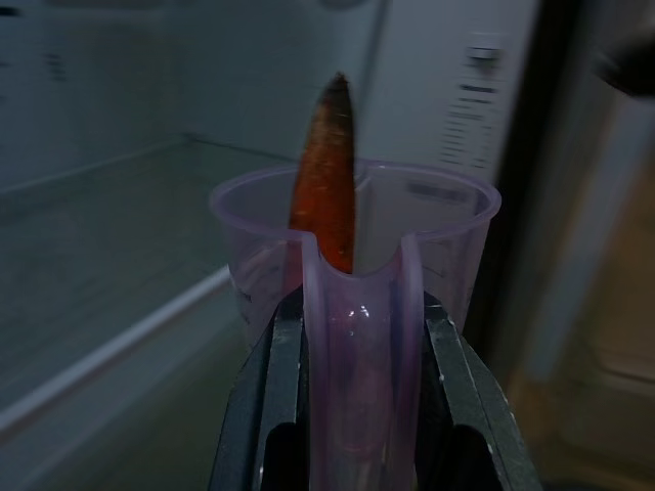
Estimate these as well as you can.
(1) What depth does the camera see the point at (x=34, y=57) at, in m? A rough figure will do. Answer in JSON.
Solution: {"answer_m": 0.40}
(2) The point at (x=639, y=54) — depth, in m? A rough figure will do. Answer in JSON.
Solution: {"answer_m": 0.18}
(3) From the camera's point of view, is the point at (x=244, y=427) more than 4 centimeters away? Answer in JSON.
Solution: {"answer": true}
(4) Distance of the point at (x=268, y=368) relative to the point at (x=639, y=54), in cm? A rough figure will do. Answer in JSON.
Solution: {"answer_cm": 21}
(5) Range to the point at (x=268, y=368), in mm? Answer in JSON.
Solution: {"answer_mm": 73}
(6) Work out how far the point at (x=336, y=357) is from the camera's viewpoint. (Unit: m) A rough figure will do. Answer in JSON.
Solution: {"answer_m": 0.09}
